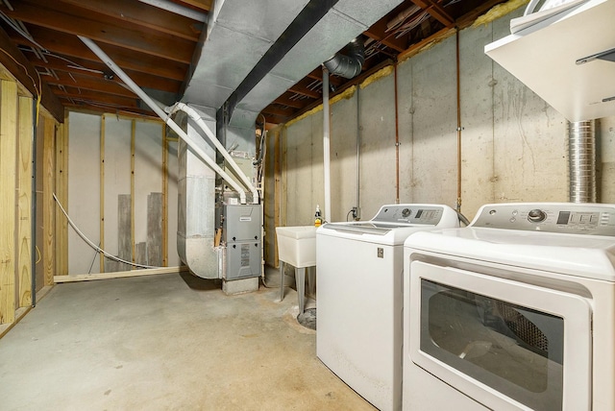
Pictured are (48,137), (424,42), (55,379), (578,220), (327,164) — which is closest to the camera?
(578,220)

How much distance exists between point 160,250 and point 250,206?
6.85ft

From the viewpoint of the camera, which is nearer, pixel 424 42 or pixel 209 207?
pixel 424 42

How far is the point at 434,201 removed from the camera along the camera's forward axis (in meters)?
2.20

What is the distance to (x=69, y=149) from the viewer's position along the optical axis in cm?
385

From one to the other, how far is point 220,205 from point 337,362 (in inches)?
91.6

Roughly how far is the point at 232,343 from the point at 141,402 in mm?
706

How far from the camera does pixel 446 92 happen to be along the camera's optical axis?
2.13 metres

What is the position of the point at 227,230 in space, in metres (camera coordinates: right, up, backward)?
(-0.93, -0.30, -3.14)

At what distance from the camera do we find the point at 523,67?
0.85 m

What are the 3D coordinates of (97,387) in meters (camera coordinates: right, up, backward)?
(-1.23, -1.07, -1.59)

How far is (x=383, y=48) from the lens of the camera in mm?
2512

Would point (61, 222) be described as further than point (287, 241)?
Yes

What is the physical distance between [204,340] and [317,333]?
947 millimetres

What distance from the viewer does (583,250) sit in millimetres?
740

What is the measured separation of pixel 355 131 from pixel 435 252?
2.14m

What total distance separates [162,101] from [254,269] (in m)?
2.45

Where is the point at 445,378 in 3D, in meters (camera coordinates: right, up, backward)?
(0.53, -0.67, -1.04)

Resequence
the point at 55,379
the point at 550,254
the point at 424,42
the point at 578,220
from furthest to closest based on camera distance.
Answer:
1. the point at 424,42
2. the point at 55,379
3. the point at 578,220
4. the point at 550,254

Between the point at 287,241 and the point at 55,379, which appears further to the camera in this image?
the point at 287,241

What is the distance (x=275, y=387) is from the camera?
159 cm

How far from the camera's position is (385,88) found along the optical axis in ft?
8.60

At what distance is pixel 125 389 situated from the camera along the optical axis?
1571 mm
